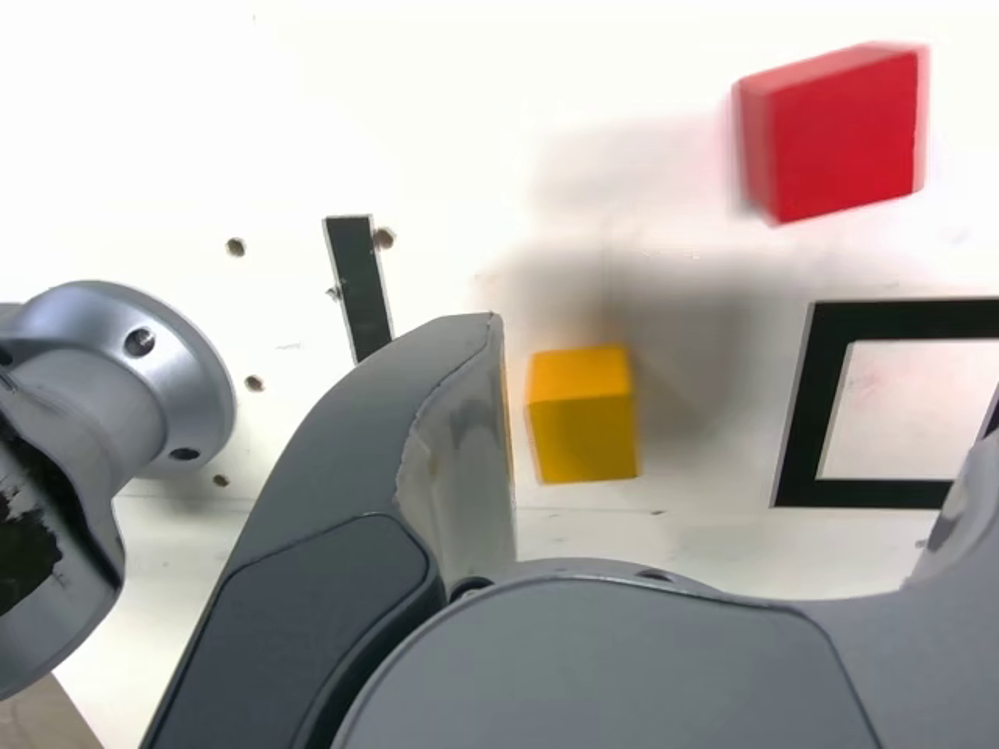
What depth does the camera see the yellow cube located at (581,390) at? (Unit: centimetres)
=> Close to 22.8 cm.
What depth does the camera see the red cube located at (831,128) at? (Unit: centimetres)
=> Close to 16.9 cm.
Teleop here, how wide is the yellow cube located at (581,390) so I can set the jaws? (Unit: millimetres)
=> Probably around 39 mm.
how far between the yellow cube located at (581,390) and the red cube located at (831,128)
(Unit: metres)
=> Best guess: 0.113 m.
